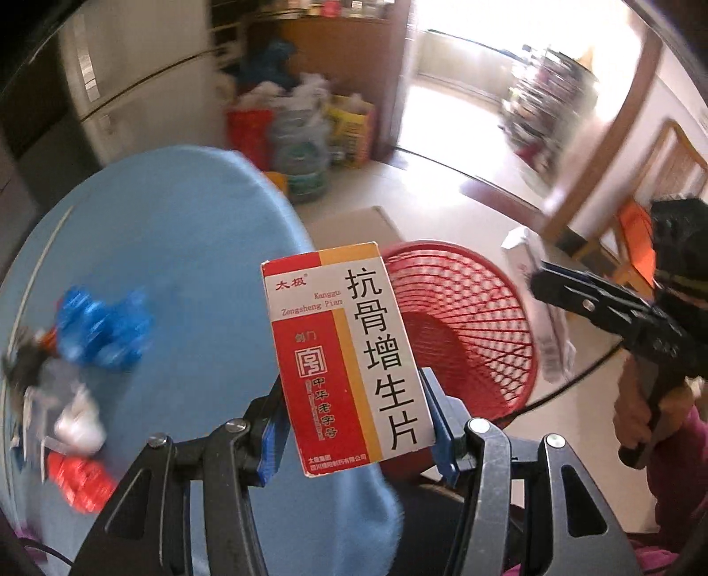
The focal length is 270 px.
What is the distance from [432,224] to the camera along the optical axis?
111.2cm

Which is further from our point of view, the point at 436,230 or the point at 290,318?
the point at 436,230

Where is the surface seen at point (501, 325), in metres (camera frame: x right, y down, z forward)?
(0.201, 0.031, 0.330)

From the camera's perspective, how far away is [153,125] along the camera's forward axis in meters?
0.532

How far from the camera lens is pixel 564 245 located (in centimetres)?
111.5

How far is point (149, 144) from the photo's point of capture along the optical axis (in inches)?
22.12

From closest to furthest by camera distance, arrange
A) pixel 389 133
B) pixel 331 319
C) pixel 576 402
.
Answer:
pixel 331 319 → pixel 576 402 → pixel 389 133

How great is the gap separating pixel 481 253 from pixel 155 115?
1.332 m

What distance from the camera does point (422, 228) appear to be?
109.4 cm

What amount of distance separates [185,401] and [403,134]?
187.1 cm

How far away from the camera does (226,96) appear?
0.813 metres

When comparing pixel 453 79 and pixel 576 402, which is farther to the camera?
pixel 453 79

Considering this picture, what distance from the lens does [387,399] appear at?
0.080 metres

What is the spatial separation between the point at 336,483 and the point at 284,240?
0.214 meters

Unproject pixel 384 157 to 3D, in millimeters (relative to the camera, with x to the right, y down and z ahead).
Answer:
(170, -803, 1341)

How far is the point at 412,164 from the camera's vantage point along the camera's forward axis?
1341 millimetres

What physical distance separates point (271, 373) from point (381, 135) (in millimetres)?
1369

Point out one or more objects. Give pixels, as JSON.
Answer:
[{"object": "red plastic mesh basket", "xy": [478, 319]}]
